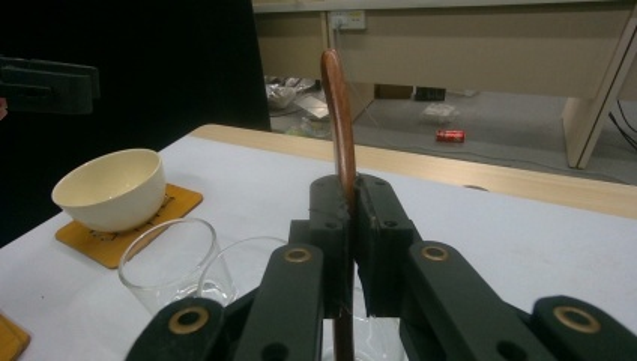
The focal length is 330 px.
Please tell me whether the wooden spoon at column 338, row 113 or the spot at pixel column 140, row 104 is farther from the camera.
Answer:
The spot at pixel column 140, row 104 is further away.
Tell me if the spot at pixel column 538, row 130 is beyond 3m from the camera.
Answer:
no
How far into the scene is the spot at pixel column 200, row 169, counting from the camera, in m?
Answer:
About 0.513m from the camera.
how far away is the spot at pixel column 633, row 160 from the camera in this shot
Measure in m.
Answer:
I'd estimate 1.482m.
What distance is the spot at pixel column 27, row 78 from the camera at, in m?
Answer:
It's roughly 0.184m from the lens.
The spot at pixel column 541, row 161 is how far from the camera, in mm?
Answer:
Roughly 1561mm from the viewpoint.
